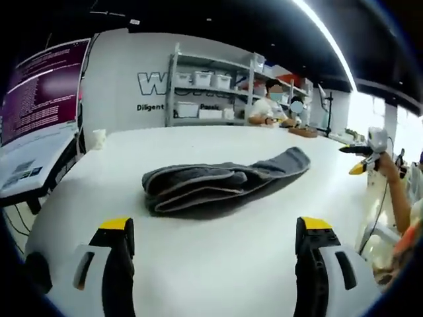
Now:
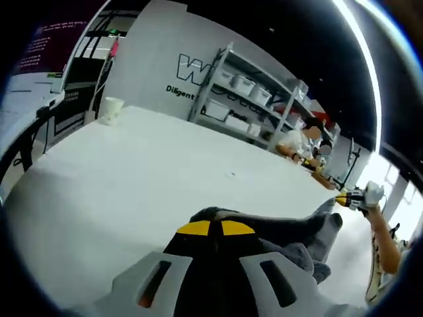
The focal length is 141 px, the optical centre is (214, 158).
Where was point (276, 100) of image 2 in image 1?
[239, 80]
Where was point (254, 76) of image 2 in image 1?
[210, 66]
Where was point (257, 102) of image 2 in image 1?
[220, 88]
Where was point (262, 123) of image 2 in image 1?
[233, 105]
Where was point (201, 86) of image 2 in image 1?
[166, 94]
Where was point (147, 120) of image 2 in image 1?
[127, 137]
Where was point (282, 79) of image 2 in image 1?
[237, 59]
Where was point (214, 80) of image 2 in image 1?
[174, 85]
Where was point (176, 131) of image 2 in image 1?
[150, 136]
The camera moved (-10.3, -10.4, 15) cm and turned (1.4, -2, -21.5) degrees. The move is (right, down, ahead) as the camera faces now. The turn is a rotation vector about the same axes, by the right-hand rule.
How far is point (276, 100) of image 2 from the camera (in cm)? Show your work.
In image 1: (239, 80)
Lens distortion: too large to triangulate
Depth: about 280.5 cm
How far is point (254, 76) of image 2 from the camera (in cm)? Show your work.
In image 1: (210, 66)
Lens distortion: too large to triangulate
Depth: about 232.0 cm
